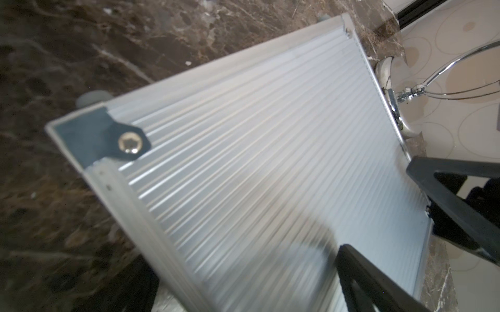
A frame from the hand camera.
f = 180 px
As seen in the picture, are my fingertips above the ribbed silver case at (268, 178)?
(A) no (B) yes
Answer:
A
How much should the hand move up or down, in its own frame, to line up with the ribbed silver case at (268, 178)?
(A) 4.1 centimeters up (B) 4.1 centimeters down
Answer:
A
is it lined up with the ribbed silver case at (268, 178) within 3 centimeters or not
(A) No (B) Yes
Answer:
A
